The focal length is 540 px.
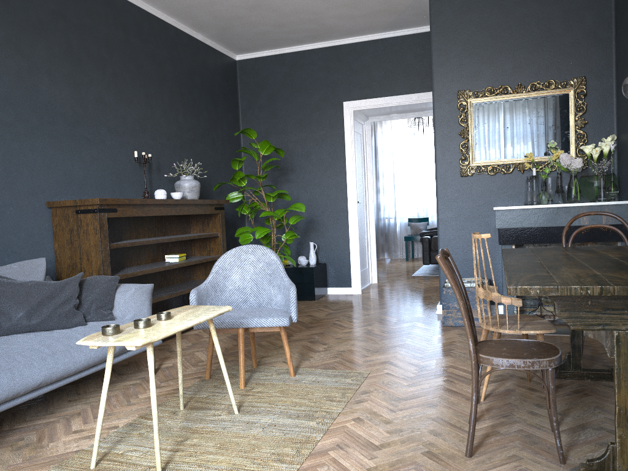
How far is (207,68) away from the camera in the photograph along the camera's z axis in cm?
611

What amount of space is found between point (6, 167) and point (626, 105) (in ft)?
14.8

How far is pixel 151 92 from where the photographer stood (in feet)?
16.7

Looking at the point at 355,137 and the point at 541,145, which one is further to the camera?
the point at 355,137

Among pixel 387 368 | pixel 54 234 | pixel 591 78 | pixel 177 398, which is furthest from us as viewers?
pixel 591 78

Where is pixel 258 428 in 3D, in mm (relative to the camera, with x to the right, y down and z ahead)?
(-260, 862, 2544)

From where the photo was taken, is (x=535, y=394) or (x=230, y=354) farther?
(x=230, y=354)

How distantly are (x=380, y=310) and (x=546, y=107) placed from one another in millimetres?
2380

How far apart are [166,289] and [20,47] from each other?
223 cm

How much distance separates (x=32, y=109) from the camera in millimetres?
3763

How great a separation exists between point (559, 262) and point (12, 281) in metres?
2.83

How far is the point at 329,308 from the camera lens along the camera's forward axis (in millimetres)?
5618

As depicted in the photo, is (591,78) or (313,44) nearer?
(591,78)

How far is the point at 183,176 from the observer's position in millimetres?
5105

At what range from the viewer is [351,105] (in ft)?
20.8

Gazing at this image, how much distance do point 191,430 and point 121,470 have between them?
418mm

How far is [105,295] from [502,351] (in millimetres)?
2303

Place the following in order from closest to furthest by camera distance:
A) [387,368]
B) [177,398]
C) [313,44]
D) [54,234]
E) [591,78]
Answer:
[177,398]
[387,368]
[54,234]
[591,78]
[313,44]

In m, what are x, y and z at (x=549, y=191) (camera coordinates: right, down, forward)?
(1.96, -0.44, 4.53)

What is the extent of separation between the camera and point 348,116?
637 cm

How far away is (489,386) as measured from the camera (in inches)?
118

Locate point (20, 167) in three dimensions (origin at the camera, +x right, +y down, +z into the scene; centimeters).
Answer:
(-197, -52, 366)

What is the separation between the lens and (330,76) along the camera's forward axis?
21.1 feet
